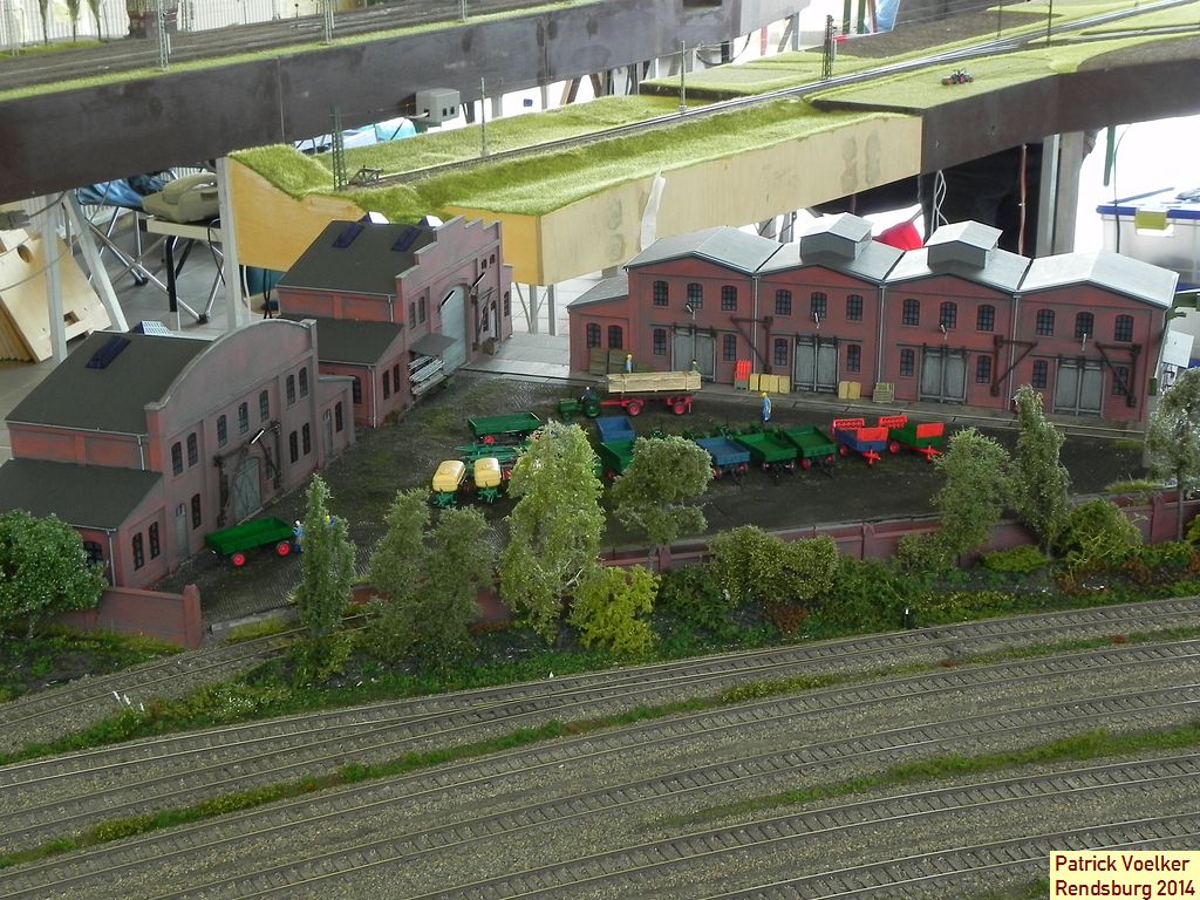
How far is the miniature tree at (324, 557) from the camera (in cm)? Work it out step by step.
Edges: (321, 477), (310, 638)
Physical size: about 8.7 cm
Apparent size = sqrt((321 - 310)^2 + (638 - 477)^2) = 161 px
Focal length: about 2010 px
Distance from the camera = focal length * physical size / apparent size = 2010 * 8.7 / 161 = 108.6 cm
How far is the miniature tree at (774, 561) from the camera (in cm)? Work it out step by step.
Edges: (709, 559), (836, 573)
Physical size: about 7.3 cm
Apparent size = sqrt((836 - 709)^2 + (573 - 559)^2) = 128 px
Distance from the camera = focal length * physical size / apparent size = 2010 * 7.3 / 128 = 114.6 cm
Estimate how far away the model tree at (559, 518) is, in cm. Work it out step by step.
Edges: (571, 424), (545, 640)
Physical size: about 12.0 cm
Apparent size = sqrt((571 - 545)^2 + (640 - 424)^2) = 218 px
Distance from the camera = focal length * physical size / apparent size = 2010 * 12.0 / 218 = 110.6 cm
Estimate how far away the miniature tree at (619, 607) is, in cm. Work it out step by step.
Edges: (615, 565), (616, 660)
Physical size: about 5.2 cm
Apparent size = sqrt((616 - 615)^2 + (660 - 565)^2) = 95 px
Distance from the camera = focal length * physical size / apparent size = 2010 * 5.2 / 95 = 110.0 cm
